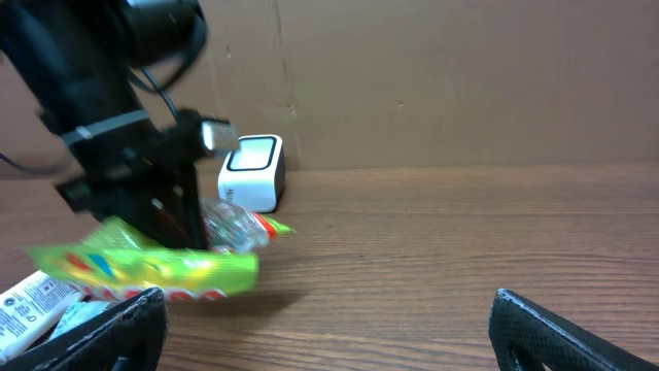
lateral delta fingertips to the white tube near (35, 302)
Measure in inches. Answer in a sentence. The arm's lateral step to align the jaws with the white tube near (35, 302) is 11.4 in left.
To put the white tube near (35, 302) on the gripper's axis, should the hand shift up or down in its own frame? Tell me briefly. Move the gripper down.
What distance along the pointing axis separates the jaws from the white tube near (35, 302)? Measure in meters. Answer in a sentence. The axial distance from the jaws to the white tube near (35, 302) is 0.175 m.
